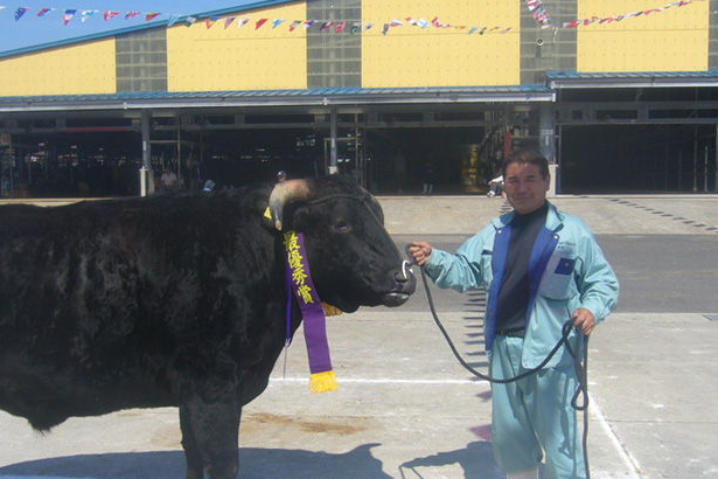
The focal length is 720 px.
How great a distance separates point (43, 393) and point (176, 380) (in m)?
0.55

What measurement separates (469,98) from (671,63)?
7.85 m

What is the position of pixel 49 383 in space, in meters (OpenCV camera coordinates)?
(-1.30, 0.60, 3.03)

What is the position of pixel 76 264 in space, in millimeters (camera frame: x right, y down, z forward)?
(-1187, 106, 3022)

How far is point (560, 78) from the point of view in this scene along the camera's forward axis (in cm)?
2453

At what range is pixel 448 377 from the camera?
20.0ft

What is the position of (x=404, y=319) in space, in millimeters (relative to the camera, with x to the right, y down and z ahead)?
(549, 965, 8786)

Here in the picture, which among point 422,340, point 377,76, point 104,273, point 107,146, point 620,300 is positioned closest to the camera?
point 104,273

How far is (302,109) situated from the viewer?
26634mm

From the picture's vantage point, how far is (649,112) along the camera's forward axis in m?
31.6

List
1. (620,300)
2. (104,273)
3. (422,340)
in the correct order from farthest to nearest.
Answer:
(620,300), (422,340), (104,273)

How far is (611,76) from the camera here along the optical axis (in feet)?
80.8

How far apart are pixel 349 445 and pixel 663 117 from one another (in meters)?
30.7

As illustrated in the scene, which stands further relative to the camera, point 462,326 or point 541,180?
point 462,326

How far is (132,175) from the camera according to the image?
3218 cm

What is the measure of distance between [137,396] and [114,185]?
30129 millimetres

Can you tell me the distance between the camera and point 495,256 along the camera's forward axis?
350cm

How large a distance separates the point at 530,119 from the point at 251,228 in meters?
25.2

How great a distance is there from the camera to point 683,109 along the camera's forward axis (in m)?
27.1

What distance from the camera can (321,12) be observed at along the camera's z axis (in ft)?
87.9

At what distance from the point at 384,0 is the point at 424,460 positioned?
80.5ft

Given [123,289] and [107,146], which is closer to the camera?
[123,289]

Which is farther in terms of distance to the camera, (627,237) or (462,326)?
(627,237)
